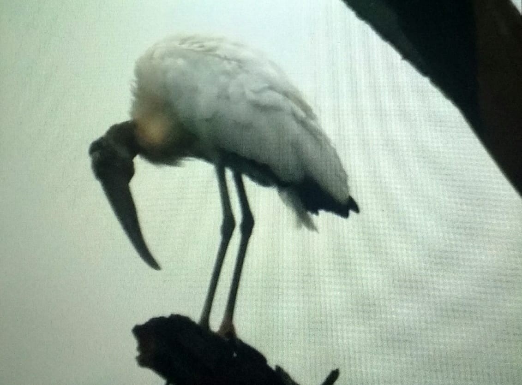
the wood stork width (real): 1.7 feet.
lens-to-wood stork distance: 5.8 feet.
